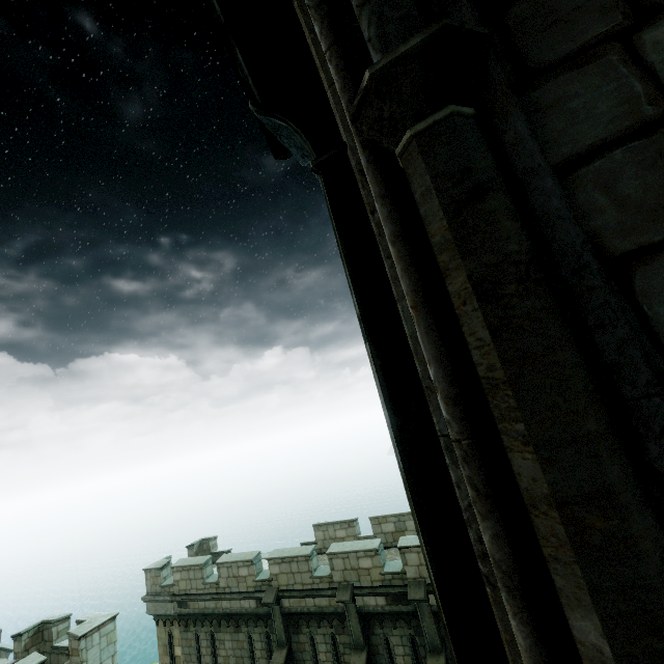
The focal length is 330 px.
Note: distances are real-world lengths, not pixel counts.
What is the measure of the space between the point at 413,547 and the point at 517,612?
13.5 m

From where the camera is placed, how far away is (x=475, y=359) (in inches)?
30.7

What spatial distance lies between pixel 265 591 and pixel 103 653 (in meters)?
5.65

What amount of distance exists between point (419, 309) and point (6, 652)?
43159mm

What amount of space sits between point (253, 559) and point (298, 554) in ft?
7.93

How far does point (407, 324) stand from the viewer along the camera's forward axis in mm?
1048

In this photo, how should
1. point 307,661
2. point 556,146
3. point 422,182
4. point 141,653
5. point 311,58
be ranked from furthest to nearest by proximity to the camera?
point 141,653
point 307,661
point 311,58
point 556,146
point 422,182

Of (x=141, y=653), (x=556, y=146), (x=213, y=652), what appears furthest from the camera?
(x=141, y=653)

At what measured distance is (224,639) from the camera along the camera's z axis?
1501cm

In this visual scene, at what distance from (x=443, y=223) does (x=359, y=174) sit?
510 millimetres

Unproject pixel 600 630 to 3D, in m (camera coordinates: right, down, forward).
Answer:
(0.48, 0.53, 0.59)

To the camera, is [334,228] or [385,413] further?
[334,228]

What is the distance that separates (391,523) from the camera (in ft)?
51.3

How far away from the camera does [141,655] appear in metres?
61.3

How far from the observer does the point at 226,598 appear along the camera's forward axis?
14.9 m

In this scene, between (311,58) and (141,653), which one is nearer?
(311,58)

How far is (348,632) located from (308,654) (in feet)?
7.01

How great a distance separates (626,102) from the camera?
0.89 metres

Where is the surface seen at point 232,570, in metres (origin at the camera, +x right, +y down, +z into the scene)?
(-4.50, 10.80, 15.06)

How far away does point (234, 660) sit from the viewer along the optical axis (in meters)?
14.6

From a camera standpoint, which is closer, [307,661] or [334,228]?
[334,228]

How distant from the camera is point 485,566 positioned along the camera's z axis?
868 mm

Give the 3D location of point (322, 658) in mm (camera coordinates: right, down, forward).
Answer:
(-387, 12800, 13023)
